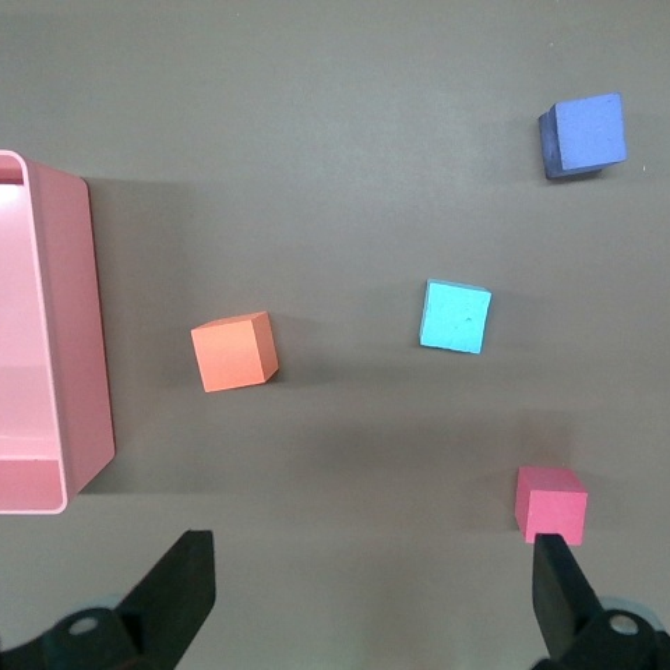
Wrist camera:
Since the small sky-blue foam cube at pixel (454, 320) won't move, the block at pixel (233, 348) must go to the right in the image to meet it.
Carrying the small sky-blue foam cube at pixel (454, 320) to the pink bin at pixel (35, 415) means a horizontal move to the left in the frame.
